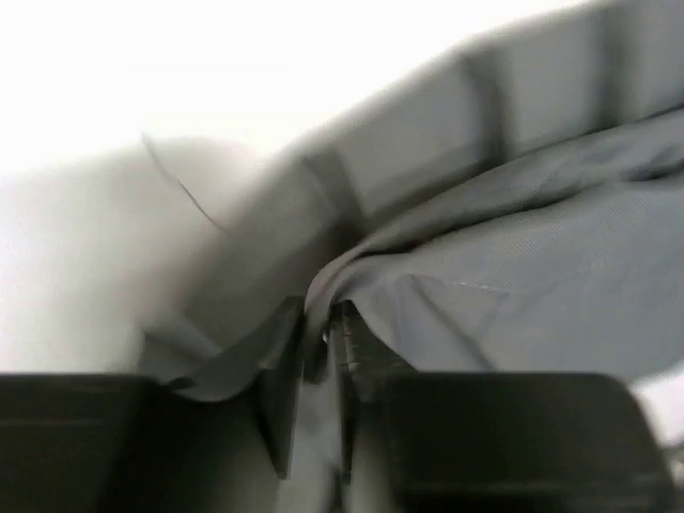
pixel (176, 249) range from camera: 16.6 centimeters
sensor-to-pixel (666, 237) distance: 22.0 centimeters
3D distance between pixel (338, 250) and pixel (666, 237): 17.7 centimeters
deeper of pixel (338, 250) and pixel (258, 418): pixel (338, 250)
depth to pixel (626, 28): 18.9 centimeters
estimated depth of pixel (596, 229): 20.6 centimeters
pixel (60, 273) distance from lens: 15.0 centimeters
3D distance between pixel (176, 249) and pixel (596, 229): 19.7 centimeters
